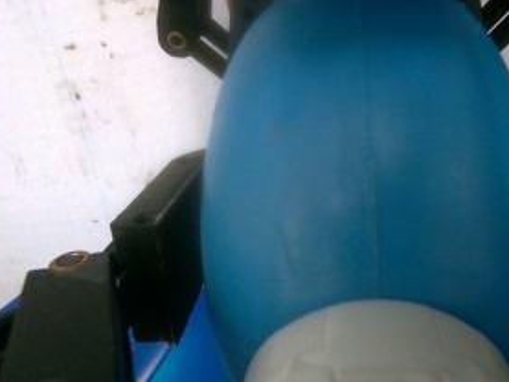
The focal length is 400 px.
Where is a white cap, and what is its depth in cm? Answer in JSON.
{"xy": [377, 340], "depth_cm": 5.2}
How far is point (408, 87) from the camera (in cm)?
6.3
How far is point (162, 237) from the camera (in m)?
0.07
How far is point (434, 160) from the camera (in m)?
0.06
